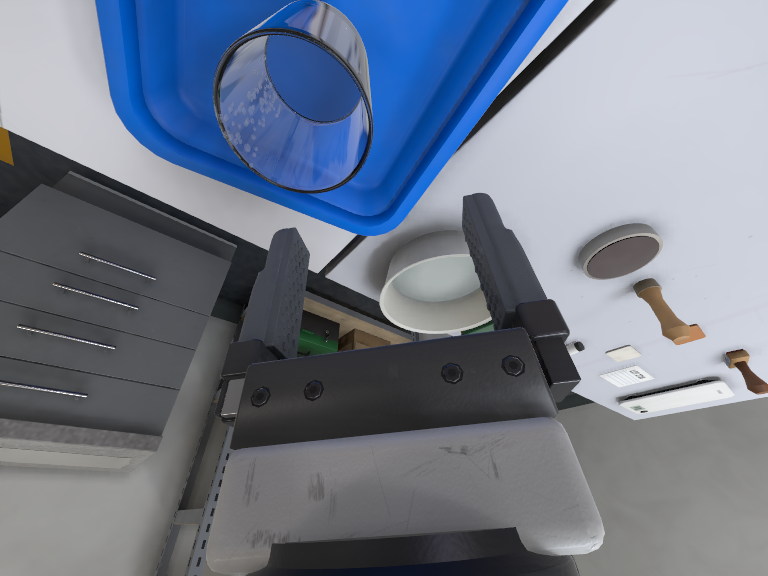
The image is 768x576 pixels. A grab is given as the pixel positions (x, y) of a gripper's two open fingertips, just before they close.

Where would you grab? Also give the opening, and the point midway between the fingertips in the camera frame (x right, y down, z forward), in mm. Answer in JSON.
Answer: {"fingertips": [[576, 268], [661, 229]], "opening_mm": 90, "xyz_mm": [279, -45, 360]}

